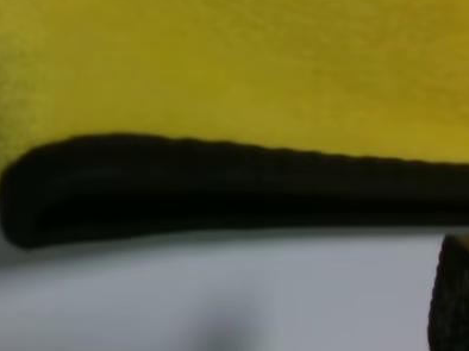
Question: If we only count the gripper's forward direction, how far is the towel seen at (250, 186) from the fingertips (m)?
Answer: The towel seen at (250, 186) is 0.027 meters ahead.

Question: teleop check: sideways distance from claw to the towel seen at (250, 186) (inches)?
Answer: 0.8 inches right, more or less.

